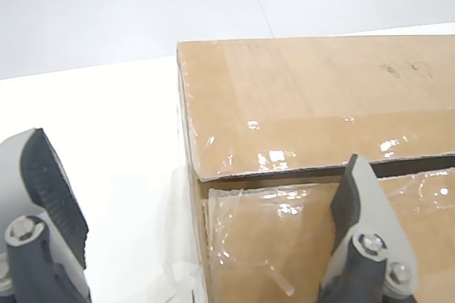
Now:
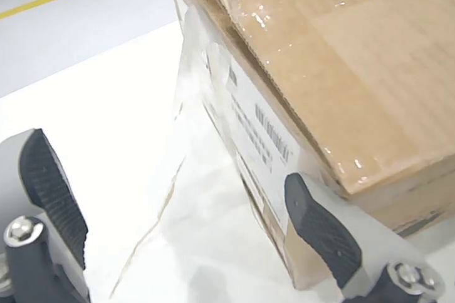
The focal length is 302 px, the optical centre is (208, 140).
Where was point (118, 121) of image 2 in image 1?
[129, 148]
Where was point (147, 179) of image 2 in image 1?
[144, 224]
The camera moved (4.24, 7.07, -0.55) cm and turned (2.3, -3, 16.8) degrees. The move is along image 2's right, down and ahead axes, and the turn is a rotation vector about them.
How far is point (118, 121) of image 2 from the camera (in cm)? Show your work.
Same point in image 1: (129, 148)
Lens distortion: small
With the camera's turn undone = (129, 148) rotated by (-2.3, 3, -16.8) degrees = (153, 180)
Shift in y = 180 - 121 = 59 px
Pixels from centre = 180 - 140 = 40 px
Depth = (focal length * move down - pixels from centre * move ahead) / shift = (302 * 7.07 - 40 * (-0.55)) / 59 = (2135.14 - (-22)) / 59 = 2157.14 / 59 = 36.6 cm
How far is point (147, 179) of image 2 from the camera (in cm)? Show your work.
Same point in image 1: (144, 224)
Lens distortion: small
With the camera's turn undone = (144, 224) rotated by (-2.3, 3, -16.8) degrees = (188, 249)
Shift in y = 249 - 179 = 70 px
Pixels from centre = 249 - 140 = 109 px
Depth = (focal length * move down - pixels from centre * move ahead) / shift = (302 * 7.07 - 109 * (-0.55)) / 70 = (2135.14 - (-59.95)) / 70 = 2195.09 / 70 = 31.4 cm
